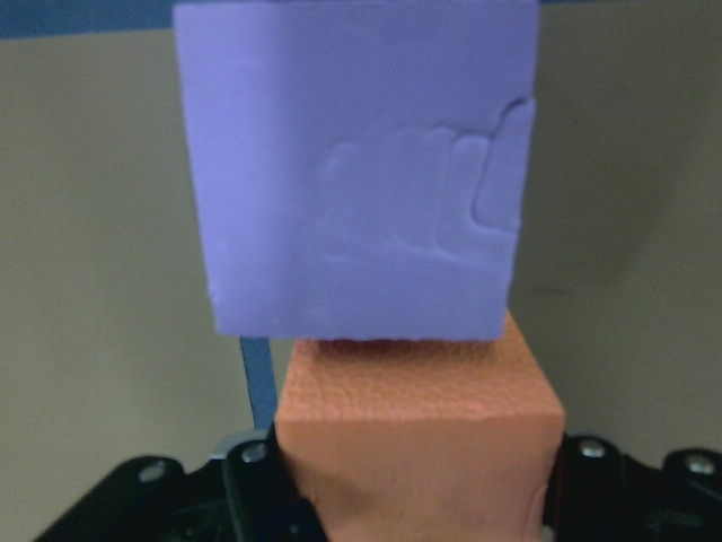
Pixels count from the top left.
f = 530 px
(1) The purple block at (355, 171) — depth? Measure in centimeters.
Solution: around 9.3 centimeters
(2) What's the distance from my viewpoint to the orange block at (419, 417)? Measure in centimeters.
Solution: around 10.3 centimeters
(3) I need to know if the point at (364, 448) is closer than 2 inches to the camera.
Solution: nope
